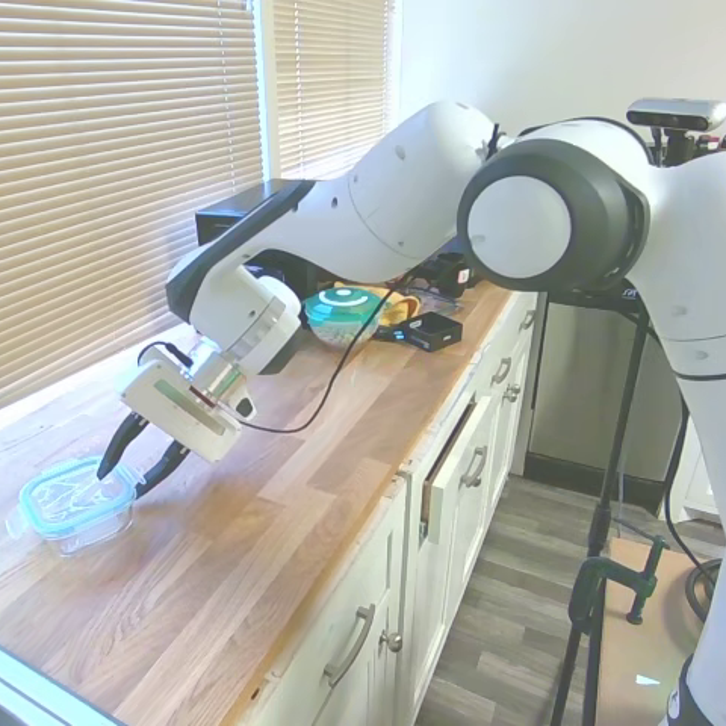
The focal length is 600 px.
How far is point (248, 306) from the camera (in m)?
0.701
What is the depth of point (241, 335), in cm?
70.5
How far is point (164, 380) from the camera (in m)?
0.777
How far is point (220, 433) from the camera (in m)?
0.853
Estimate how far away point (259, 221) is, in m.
0.605
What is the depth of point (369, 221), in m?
0.532
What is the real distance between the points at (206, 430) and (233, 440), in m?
0.048
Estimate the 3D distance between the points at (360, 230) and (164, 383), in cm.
35.8
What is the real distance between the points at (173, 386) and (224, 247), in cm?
22.7
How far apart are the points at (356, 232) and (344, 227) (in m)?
0.013
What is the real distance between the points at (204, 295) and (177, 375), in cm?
14.1
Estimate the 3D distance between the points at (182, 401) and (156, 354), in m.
0.076
